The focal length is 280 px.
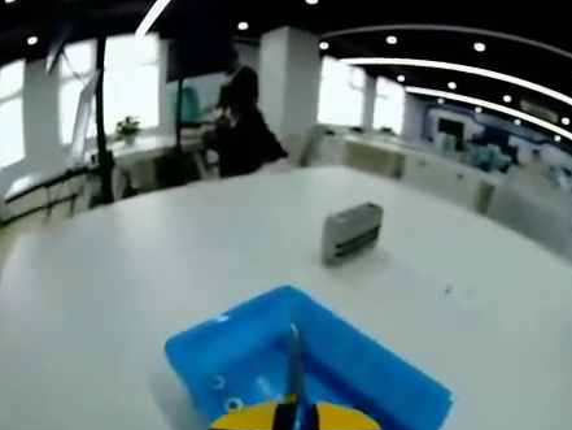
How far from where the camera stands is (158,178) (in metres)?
2.434

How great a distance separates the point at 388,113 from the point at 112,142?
17.569 ft

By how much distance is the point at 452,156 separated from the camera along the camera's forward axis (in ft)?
14.117

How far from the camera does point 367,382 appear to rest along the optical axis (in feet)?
0.581

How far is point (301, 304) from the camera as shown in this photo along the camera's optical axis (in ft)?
0.747

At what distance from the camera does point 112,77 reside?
2.861 metres

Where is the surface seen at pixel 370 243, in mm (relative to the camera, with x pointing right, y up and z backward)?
(135, -43, -427)

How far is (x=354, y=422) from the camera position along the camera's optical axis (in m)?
0.071

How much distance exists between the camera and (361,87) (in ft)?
16.923

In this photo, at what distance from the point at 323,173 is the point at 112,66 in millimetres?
3634

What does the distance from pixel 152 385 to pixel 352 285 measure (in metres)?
0.264

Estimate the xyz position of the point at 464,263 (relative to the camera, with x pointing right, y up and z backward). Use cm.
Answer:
(32.9, -7.4, -42.3)

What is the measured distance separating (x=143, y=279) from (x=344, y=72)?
5.449 metres

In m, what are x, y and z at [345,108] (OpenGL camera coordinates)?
(1.129, 2.122, -5.033)

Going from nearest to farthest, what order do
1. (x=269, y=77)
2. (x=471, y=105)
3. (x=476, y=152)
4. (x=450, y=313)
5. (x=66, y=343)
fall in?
1. (x=66, y=343)
2. (x=450, y=313)
3. (x=269, y=77)
4. (x=476, y=152)
5. (x=471, y=105)

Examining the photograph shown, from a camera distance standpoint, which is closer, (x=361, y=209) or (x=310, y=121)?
(x=361, y=209)

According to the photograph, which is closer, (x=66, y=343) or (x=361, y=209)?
(x=66, y=343)

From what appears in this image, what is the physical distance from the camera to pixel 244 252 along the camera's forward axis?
1.334ft

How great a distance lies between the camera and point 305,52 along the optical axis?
11.796 feet

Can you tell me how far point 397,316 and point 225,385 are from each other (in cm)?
20.8

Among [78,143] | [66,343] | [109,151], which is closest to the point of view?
[66,343]

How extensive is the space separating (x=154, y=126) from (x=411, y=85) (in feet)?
17.062
